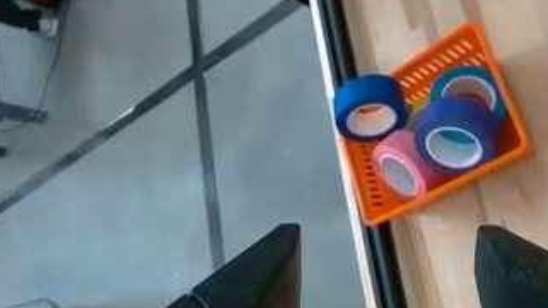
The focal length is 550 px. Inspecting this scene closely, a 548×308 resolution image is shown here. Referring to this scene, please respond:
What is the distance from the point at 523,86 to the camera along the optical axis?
0.426 m

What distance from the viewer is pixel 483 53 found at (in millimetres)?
432

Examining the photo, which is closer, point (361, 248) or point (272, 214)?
point (361, 248)

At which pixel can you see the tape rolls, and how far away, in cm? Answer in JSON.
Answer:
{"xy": [425, 127], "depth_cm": 39.9}

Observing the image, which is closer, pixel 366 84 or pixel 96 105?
pixel 366 84

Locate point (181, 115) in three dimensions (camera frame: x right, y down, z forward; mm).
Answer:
(-370, -158, 2358)

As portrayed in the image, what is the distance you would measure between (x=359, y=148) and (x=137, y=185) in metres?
2.166

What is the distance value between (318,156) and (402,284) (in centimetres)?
127.4

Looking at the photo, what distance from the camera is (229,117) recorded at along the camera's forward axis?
6.956ft

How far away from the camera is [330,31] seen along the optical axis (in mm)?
581

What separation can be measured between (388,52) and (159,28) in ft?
7.260

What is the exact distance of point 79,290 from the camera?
9.142 feet

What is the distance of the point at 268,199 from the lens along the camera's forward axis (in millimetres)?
1894

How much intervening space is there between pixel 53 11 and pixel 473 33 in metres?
3.475

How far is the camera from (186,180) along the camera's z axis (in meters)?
2.271

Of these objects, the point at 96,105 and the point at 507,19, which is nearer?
the point at 507,19

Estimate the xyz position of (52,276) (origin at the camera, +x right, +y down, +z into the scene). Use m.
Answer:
(-1.127, 0.630, 3.018)

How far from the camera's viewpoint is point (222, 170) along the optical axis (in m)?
2.110
